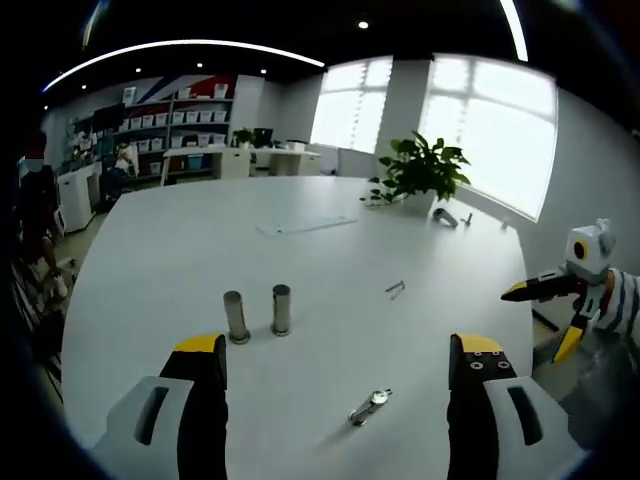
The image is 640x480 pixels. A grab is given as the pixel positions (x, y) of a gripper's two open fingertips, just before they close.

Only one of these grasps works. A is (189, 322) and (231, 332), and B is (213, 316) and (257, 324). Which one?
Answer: B

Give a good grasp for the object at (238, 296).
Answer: [[217, 320], [254, 315]]

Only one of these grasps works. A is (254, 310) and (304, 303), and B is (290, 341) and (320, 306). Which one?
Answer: A

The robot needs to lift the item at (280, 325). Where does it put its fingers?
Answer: [[262, 309], [299, 311]]

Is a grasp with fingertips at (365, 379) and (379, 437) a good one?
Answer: Yes

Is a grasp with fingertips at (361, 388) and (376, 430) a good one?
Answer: Yes

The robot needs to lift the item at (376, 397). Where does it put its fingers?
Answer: [[357, 393], [373, 426]]

